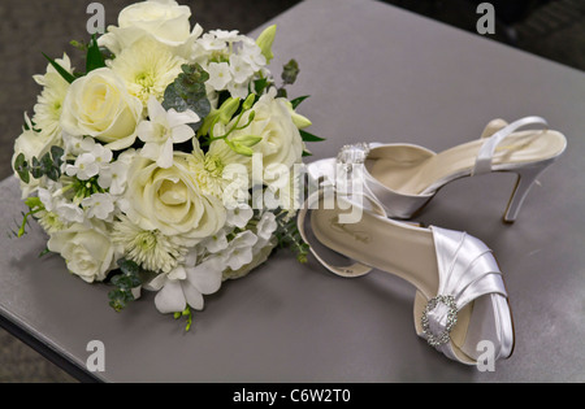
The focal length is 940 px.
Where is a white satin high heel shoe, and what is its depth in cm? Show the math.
Position in the image: (440, 169)
Edges: (310, 177), (564, 148)
Apparent size = √((564 − 310)² + (177 − 148)²) = 256 px
True size ≈ 23.6 cm
Distance from the camera = focal length × true size ÷ apparent size = 940 × 23.6 ÷ 256 = 86.7 cm
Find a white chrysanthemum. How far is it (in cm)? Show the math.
Position in the image: (51, 99)
Edges: (46, 136), (64, 55)
Apparent size = √((64 − 46)² + (136 − 55)²) = 83 px
True size ≈ 6.8 cm
Distance from the camera = focal length × true size ÷ apparent size = 940 × 6.8 ÷ 83 = 77.0 cm
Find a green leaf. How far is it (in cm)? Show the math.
Position in the image: (189, 92)
Edges: (190, 65), (191, 126)
Apparent size = √((191 − 190)² + (126 − 65)²) = 61 px
True size ≈ 4.7 cm
Distance from the camera = focal length × true size ÷ apparent size = 940 × 4.7 ÷ 61 = 72.4 cm
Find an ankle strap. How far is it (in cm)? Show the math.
Position in the image: (497, 139)
Edges: (472, 172), (540, 117)
Apparent size = √((540 − 472)² + (172 − 117)²) = 87 px
True size ≈ 7.7 cm
Distance from the camera = focal length × true size ÷ apparent size = 940 × 7.7 ÷ 87 = 83.2 cm
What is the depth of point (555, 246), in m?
0.842
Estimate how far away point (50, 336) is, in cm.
75.7
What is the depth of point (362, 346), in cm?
76.2
